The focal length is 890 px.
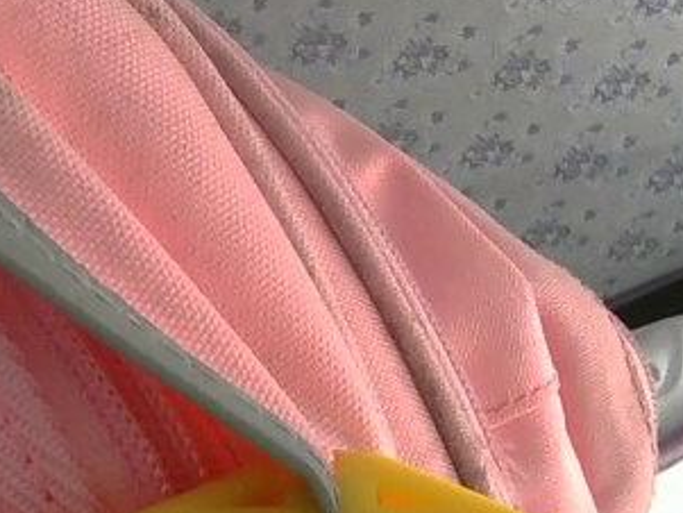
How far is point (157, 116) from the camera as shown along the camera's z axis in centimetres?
10.5

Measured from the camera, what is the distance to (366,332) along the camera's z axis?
0.401ft

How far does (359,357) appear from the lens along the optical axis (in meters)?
0.12

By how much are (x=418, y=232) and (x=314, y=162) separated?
2.8 centimetres

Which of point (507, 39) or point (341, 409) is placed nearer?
point (341, 409)

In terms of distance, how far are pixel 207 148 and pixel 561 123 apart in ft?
2.37

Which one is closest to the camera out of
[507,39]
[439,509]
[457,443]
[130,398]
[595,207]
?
[439,509]

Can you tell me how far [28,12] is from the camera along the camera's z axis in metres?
0.10

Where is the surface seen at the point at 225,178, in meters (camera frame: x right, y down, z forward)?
(-0.014, -0.010, 0.108)

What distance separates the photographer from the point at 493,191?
84.2 centimetres

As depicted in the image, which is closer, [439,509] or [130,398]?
[439,509]

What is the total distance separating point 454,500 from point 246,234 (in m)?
0.04

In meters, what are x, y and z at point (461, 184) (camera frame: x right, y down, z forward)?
(0.112, -0.068, 0.836)

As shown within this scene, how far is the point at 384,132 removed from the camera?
2.620 feet

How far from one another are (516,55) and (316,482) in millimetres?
709

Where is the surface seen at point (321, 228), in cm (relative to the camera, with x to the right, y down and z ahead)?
(-0.3, -0.4, 12.2)

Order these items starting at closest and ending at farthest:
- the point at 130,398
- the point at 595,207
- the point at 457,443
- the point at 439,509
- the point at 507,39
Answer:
the point at 439,509 → the point at 130,398 → the point at 457,443 → the point at 507,39 → the point at 595,207

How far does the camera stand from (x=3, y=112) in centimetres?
9.3

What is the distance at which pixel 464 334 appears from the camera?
142 mm

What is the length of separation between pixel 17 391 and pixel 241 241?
0.03 meters

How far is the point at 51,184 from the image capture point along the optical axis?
93 mm

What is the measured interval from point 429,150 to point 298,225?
27.84 inches

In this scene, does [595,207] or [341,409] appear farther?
[595,207]
